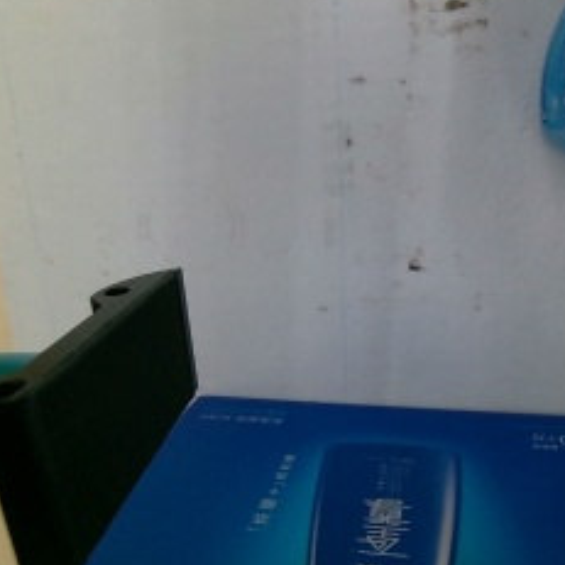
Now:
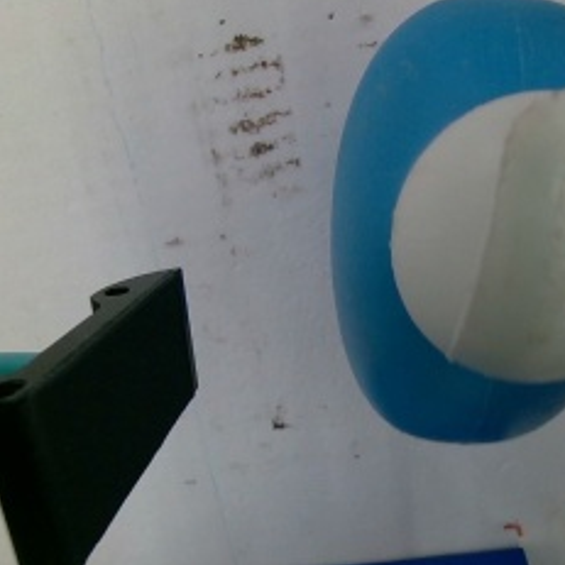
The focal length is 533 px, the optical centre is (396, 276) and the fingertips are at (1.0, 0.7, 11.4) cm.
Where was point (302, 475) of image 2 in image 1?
[424, 317]
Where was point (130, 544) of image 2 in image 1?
[257, 358]
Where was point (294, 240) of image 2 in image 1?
[466, 95]
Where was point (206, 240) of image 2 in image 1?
[387, 83]
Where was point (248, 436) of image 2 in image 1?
[384, 273]
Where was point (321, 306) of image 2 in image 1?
[477, 161]
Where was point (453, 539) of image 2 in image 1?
[547, 400]
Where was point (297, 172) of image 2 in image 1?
[482, 32]
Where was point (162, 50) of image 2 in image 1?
out of view
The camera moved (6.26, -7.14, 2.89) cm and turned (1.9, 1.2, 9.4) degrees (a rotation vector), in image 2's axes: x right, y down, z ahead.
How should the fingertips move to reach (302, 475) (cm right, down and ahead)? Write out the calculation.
Match in image 1: (424, 317)
Lens distortion: small
Corrected for the turn = (424, 317) rotated by (-1.9, -1.2, -9.4) degrees = (421, 330)
Parallax in y = 330 - 475 = -145 px
Pixels from centre = 330 - 276 = 54 px
Depth = (focal length * move down - pixels from centre * move ahead) / parallax = (533 * (-7.14) - 54 * 2.89) / (-145) = (-3805.62 - 156.06) / (-145) = -3961.68 / (-145) = 27.3 cm
Right of the camera = (x - centre x) * depth / focal length = (302 - 396) * 27.3 / 533 = -4.8 cm
Down from the camera = (y - centre y) * depth / focal length = (475 - 276) * 27.3 / 533 = 10.2 cm
From the fingertips = (right, down, depth) - fingertips = (-4.8, 10.2, 27.3) - (1.0, 0.7, 11.4) = (-5.8, 9.5, 15.9) cm
Between the fingers? no
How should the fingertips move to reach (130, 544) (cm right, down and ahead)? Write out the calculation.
Match in image 1: (257, 358)
Lens distortion: small
Corrected for the turn = (257, 358) rotated by (-1.9, -1.2, -9.4) degrees = (261, 399)
Parallax in y = 399 - 544 = -145 px
Pixels from centre = 399 - 276 = 123 px
Depth = (focal length * move down - pixels from centre * move ahead) / parallax = (533 * (-7.14) - 123 * 2.89) / (-145) = (-3805.62 - 355.47) / (-145) = -4161.09 / (-145) = 28.7 cm
Right of the camera ~ -14.5 cm
Down from the camera ~ 14.6 cm
From the fingertips = (right, down, depth) - fingertips = (-14.5, 14.6, 28.7) - (1.0, 0.7, 11.4) = (-15.5, 13.9, 17.3) cm
Between the fingers? no
